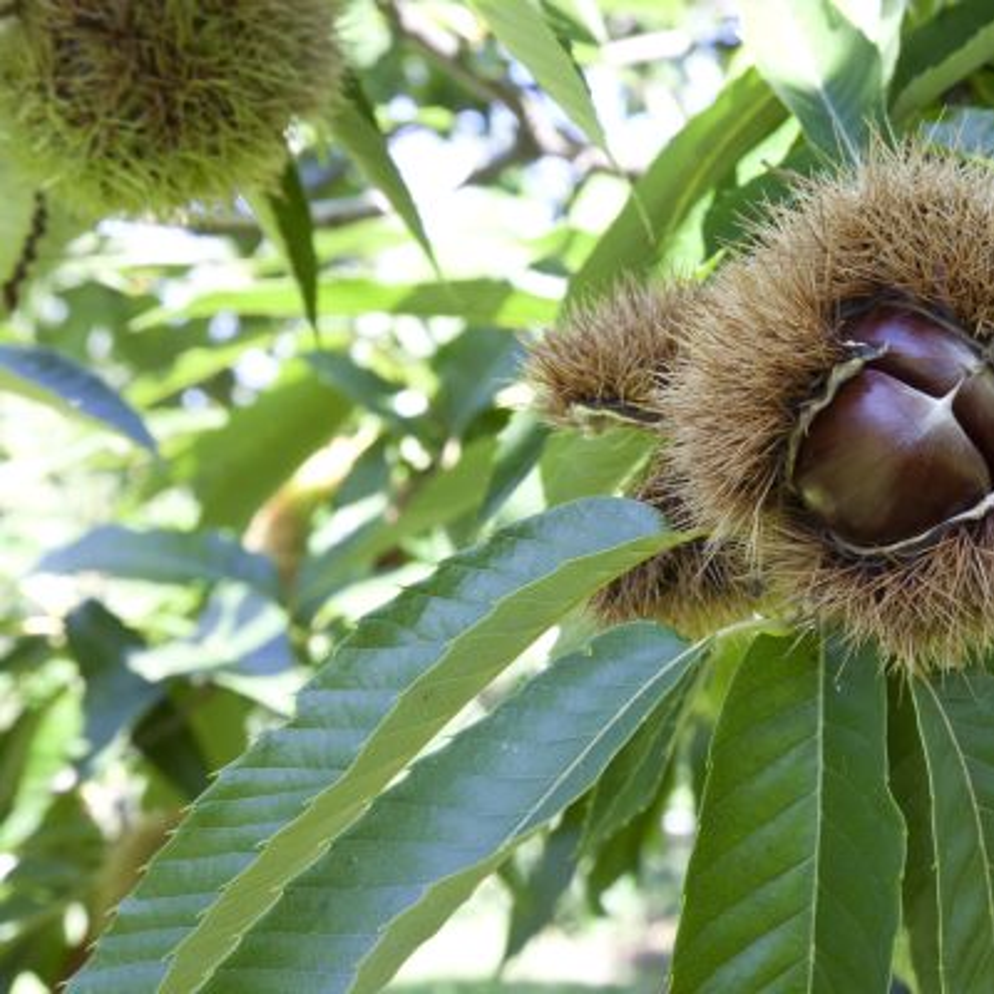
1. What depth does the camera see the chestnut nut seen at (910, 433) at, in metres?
0.32m, roughly.
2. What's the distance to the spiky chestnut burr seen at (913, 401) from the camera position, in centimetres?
Depth: 32cm.
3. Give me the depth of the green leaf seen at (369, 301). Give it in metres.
That's 0.51m.
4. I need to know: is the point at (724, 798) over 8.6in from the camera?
yes
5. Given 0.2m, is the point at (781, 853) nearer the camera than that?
no
